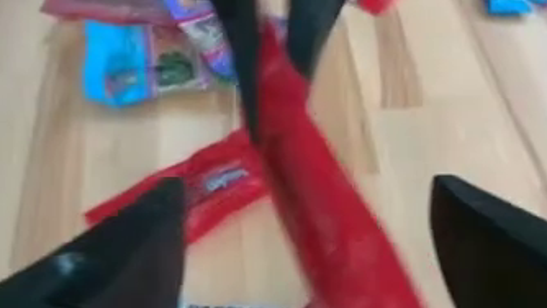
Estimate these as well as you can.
Q1. depth of pixel (161, 203)
(in millimeters) Leave out the unit.
A1. 89

Q2. How far does pixel (307, 82) lie from the point of view of this shot? (in millimeters) Leave out the unit.
A2. 155

Q3. At what distance from the camera does pixel (385, 258) appear? (in millimeters) Leave out the unit.
A3. 129

Q4. distance camera pixel (25, 230)
(in millimeters) Leave out the unit.
A4. 292

Q5. Estimate how far pixel (179, 166) lies from pixel (307, 82) in the physical scene. (in millimeters) Leave out the unit.
A5. 177

